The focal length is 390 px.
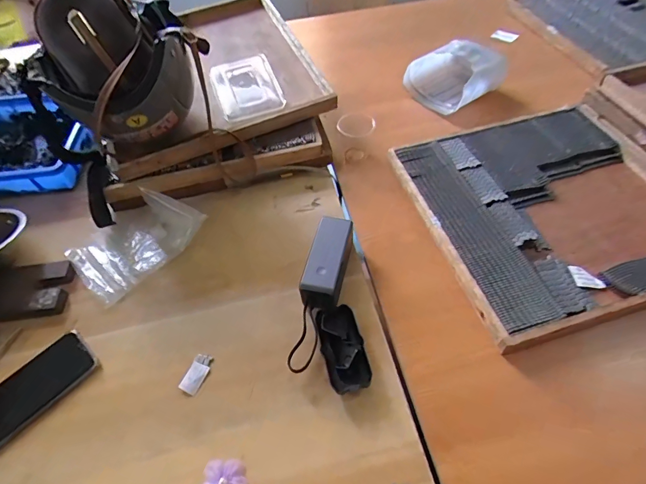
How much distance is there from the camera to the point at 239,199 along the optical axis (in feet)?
2.200

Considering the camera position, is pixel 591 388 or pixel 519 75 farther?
pixel 519 75

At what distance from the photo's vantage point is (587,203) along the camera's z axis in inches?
24.65

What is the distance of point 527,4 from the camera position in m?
1.024

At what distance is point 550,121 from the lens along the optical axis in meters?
0.724

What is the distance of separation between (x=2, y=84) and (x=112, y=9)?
606 mm

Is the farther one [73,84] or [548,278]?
[73,84]

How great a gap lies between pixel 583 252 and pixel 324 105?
47.9cm

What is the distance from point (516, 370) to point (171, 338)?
45.0 cm

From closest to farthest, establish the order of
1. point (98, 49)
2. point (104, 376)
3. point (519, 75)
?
point (104, 376)
point (98, 49)
point (519, 75)

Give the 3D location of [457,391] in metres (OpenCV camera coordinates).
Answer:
(0.162, 0.180, 0.464)

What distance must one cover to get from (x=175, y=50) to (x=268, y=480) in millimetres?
576

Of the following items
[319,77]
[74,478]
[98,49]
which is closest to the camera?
[74,478]

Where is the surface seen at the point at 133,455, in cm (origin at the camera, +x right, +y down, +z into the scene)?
(-21.7, 24.5, 44.6)

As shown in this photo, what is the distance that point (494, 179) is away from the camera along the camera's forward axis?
0.646 meters

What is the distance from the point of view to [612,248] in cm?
56.6

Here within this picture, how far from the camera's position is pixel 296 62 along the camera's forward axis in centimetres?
80.3

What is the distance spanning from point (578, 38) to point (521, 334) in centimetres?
84.1

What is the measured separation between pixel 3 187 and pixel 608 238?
1.020m

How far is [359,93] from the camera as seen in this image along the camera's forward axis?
942 mm

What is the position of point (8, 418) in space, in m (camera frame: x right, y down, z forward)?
(-0.391, 0.219, 0.486)

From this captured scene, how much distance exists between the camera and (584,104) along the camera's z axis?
738mm

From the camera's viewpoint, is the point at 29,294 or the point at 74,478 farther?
the point at 29,294
